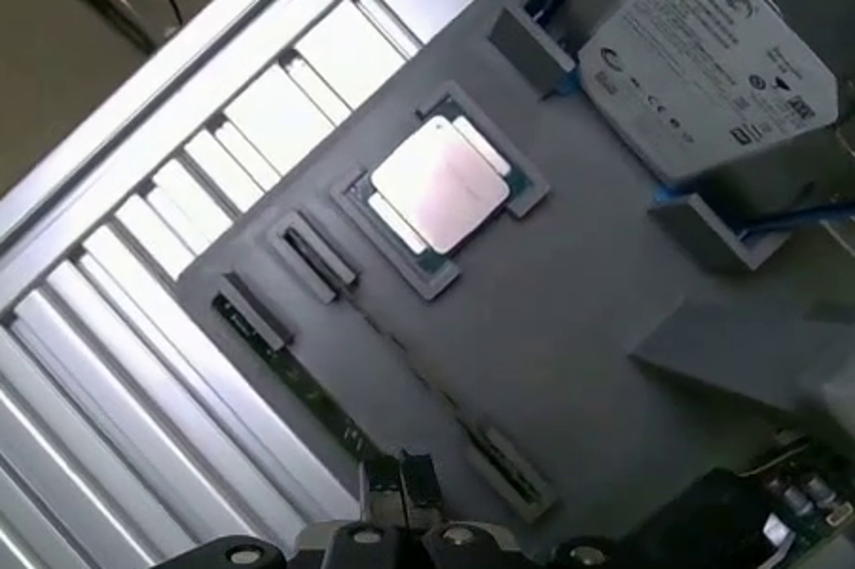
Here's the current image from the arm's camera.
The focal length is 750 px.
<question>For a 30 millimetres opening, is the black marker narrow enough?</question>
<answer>Not in frame.</answer>
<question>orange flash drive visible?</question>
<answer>Nope.</answer>
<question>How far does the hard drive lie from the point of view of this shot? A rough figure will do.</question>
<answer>199 millimetres.</answer>
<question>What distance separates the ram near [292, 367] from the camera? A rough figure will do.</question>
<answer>289 millimetres.</answer>
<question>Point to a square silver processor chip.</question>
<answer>[442, 186]</answer>
